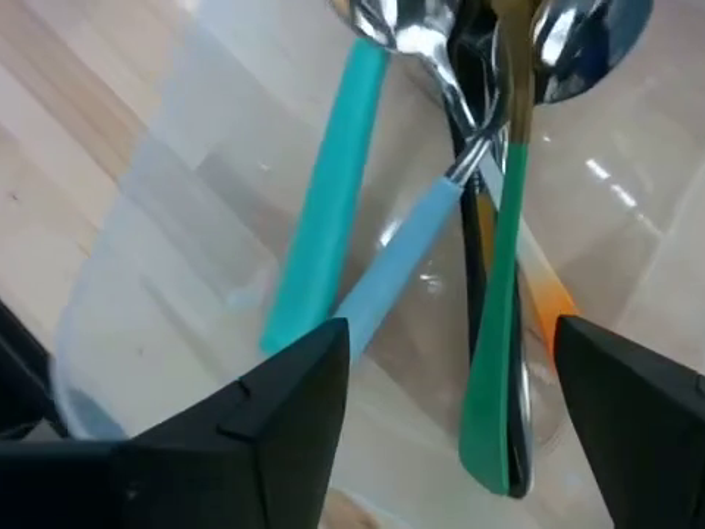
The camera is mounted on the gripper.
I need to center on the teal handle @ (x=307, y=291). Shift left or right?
Left
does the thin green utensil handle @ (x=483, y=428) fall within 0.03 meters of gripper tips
No
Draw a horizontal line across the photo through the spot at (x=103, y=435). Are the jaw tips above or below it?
Above
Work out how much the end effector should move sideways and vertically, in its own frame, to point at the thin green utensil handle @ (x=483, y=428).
Right 0.009 meters / down 0.042 meters
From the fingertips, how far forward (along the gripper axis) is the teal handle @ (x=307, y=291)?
Approximately 0.046 meters
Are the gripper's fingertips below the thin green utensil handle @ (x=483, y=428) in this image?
No
